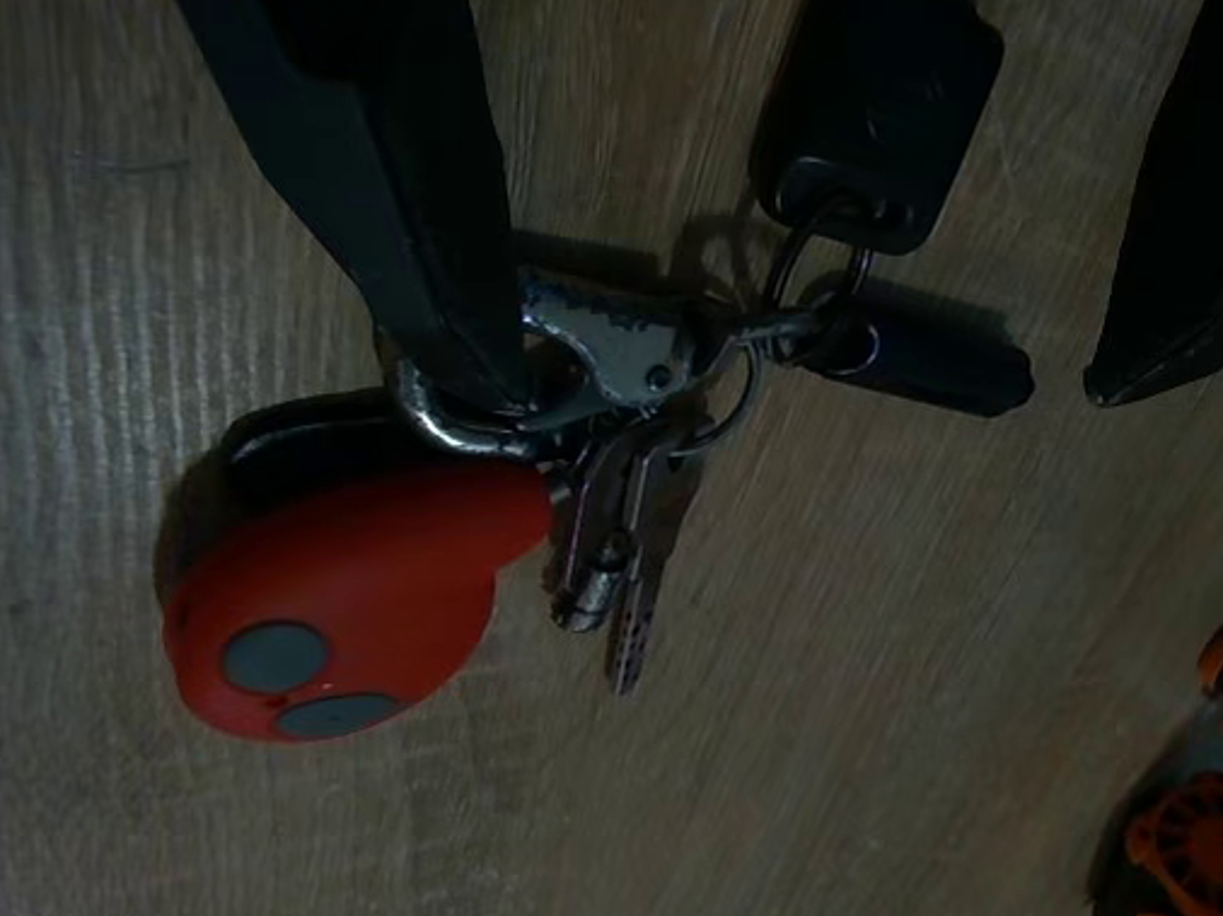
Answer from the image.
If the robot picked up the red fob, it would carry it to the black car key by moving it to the right in the frame.
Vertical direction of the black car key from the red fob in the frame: up
